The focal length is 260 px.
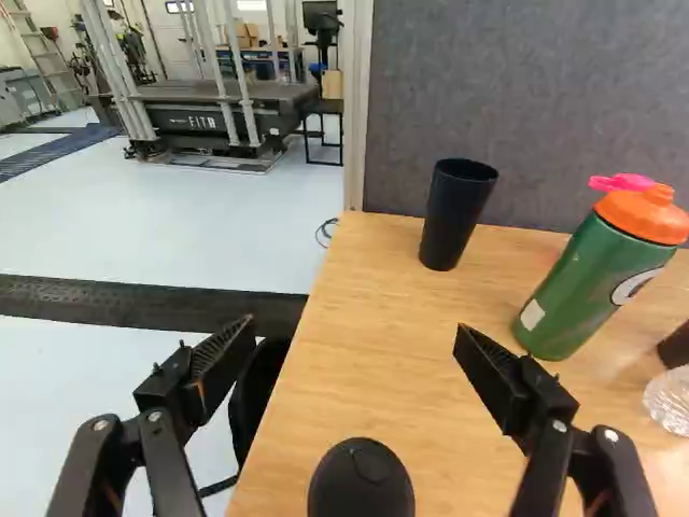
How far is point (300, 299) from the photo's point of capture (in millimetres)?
1347

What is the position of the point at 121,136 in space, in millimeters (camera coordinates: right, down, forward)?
(-3249, -1854, 3481)

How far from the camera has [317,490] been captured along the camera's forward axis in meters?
0.219

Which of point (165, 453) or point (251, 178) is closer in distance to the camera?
point (165, 453)

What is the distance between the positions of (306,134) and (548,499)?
3086mm

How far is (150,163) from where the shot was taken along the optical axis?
2709 mm

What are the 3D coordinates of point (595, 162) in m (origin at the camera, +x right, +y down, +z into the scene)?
(0.480, -0.213, 0.496)

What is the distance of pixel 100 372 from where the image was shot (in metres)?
1.036

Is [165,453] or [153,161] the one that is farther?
[153,161]

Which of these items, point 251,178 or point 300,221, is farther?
point 251,178

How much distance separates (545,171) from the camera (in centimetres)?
52.2

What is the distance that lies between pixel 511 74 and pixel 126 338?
5.377 ft

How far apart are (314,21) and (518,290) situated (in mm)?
5399

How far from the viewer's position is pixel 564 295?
10.96 inches

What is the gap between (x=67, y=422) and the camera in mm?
891

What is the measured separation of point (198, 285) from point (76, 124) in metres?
5.116

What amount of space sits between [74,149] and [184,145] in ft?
6.347

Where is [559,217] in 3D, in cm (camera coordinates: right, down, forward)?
(46.8, -11.9, 57.8)

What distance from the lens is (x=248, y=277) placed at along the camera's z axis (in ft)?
4.846

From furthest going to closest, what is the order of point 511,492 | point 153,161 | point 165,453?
point 153,161 → point 511,492 → point 165,453

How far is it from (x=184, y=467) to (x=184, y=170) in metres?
3.179

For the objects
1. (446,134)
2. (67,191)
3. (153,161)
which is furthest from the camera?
(153,161)

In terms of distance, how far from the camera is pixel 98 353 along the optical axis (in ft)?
3.596
